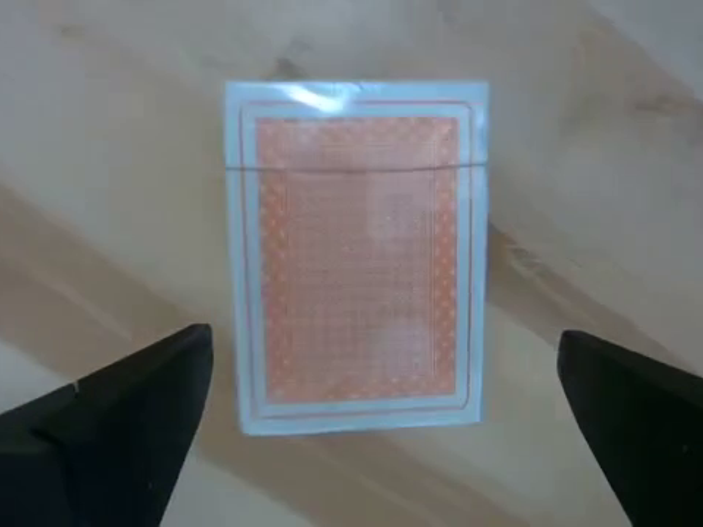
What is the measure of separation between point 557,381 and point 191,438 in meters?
0.113

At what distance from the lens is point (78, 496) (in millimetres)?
61

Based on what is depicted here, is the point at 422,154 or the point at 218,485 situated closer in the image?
the point at 422,154

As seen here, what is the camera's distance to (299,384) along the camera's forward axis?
0.409 ft

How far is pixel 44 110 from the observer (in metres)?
0.128

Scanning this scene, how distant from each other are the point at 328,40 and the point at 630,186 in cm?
10.0

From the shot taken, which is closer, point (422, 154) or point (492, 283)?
point (422, 154)

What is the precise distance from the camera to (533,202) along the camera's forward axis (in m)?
0.144

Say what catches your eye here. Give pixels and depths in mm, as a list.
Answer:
- card pack (358, 252): 122 mm

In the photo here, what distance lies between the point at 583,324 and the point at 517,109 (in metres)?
0.069

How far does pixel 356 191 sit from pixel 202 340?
0.168 feet

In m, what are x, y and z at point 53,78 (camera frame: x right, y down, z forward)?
(-0.081, -0.050, 0.127)

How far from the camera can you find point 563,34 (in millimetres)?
138

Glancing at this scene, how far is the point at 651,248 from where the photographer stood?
149mm

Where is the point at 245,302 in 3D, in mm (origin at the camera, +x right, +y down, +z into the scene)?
(-27, 10, 121)

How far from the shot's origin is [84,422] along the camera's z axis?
0.063m

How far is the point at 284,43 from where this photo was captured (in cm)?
13.2
